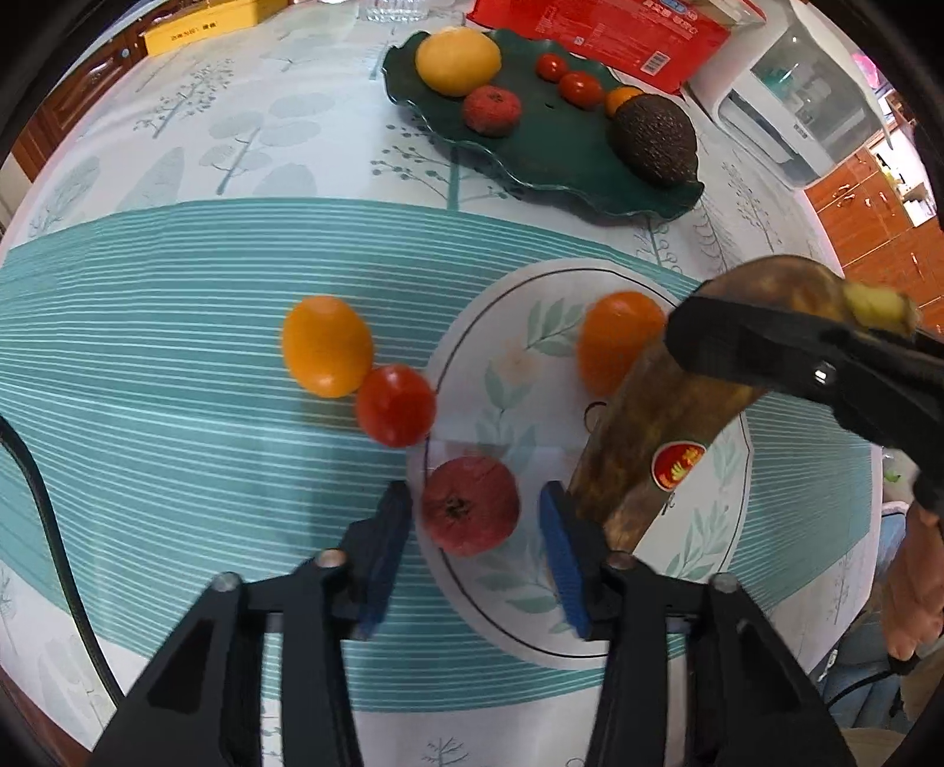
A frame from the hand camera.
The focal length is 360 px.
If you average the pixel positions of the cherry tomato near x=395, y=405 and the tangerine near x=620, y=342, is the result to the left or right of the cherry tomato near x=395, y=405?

right

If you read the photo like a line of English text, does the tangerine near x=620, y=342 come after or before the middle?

after

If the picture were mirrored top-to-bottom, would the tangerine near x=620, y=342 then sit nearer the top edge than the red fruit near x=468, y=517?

no

